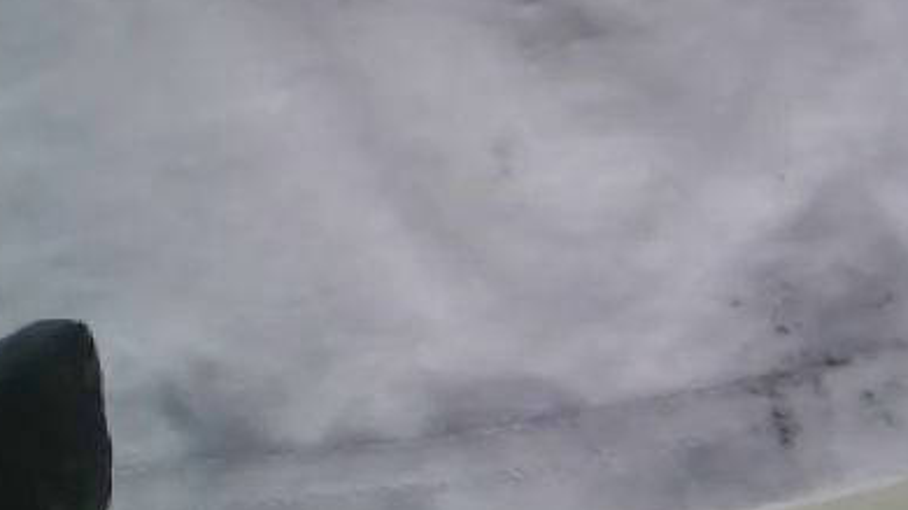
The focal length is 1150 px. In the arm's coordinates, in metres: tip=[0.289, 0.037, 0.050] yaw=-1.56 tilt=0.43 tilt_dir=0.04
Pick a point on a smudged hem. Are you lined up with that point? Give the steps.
Smudged hem: pixel (513, 469)
Going straight down, the gripper lands at: (550, 313)
Offset right in the picture ≈ -0.006 m
Offset up in the picture ≈ -0.026 m
Picture right, in the arm's axes = (cos(yaw), sin(yaw)) = (cos(-1.56), sin(-1.56)) = (0.011, -1.000)
Picture up, in the arm's axes = (-sin(yaw), cos(yaw)) = (1.000, 0.011)
Move = offset right · picture right + offset up · picture up = -0.006 · (0.011, -1.000) + (-0.026) · (1.000, 0.011) = (-0.026, 0.006) m
New position = tip + move = (0.289, 0.037) + (-0.026, 0.006) = (0.263, 0.043) m
Distance to move = √((-0.026)² + 0.006²) = 0.027 m
Lined up (within 0.02 m)? 0.027 ≥ 0.02, so no
